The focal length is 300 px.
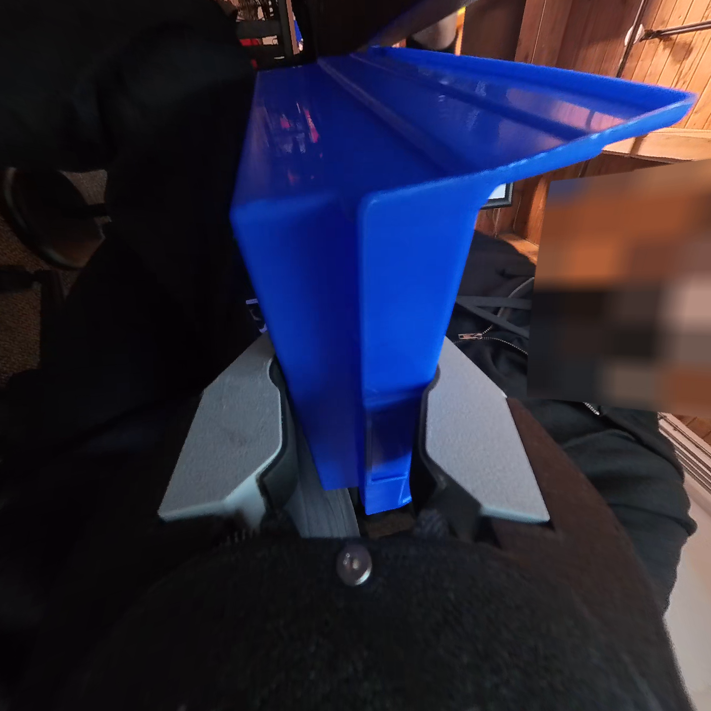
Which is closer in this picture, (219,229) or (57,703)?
(57,703)

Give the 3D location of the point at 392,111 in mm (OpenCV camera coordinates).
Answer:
(11, -72, 88)

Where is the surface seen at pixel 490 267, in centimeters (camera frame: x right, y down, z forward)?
(20.7, -13.5, 45.9)

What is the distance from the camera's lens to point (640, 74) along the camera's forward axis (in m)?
2.484

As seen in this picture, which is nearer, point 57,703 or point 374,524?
point 57,703

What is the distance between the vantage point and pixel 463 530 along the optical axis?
66 millimetres

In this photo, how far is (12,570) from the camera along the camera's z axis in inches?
5.40

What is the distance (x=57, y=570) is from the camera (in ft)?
0.454

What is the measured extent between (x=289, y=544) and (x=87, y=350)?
23.7cm

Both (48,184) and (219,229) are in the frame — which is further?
(48,184)

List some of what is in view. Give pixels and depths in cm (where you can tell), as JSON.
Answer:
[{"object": "wooden wall", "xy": [615, 57]}, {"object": "blue plastic bin", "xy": [346, 238], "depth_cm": 6.4}]

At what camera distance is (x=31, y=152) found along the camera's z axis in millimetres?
250

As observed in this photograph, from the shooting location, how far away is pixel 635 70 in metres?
2.516

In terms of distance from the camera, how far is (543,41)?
10.008 ft

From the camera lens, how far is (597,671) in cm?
3.9

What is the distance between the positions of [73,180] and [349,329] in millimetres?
1085

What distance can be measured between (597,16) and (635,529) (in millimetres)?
4545

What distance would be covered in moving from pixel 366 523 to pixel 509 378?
0.759ft
